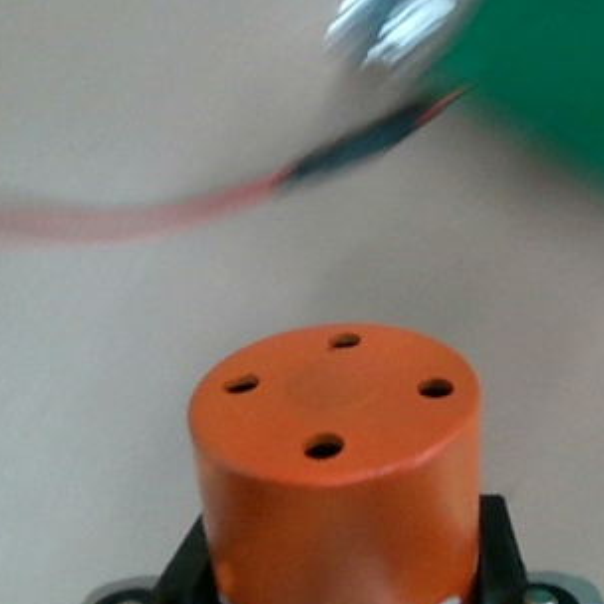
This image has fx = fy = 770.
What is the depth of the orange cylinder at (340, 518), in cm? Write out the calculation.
Real span ≈ 4.3 cm
Edge pixels: (203, 518), (477, 518)
Apparent span = 477 − 203 = 274 px
Depth = focal length × real span / apparent span = 770 × 4.3 / 274 = 12.1 cm
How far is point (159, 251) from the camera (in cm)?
30.1
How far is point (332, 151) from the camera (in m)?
0.289
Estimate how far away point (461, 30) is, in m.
0.215
